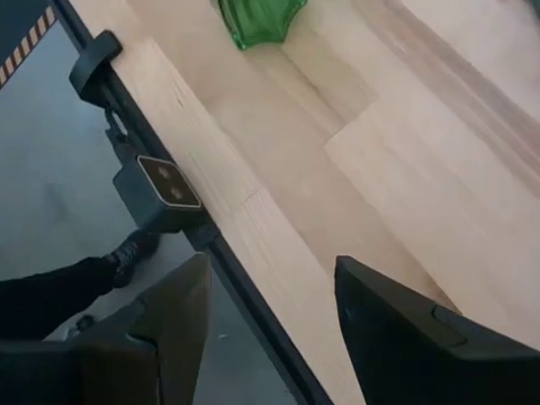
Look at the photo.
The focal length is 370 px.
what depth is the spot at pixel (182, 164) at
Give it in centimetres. Seen from the camera, the spot at pixel (182, 164) lies at a depth of 27.4 cm.
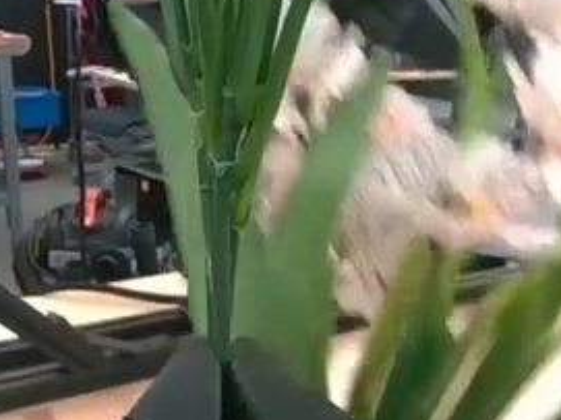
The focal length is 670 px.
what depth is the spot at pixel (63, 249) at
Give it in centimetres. Seen from the camera, the spot at pixel (63, 249) lies at a depth of 154.0 cm.
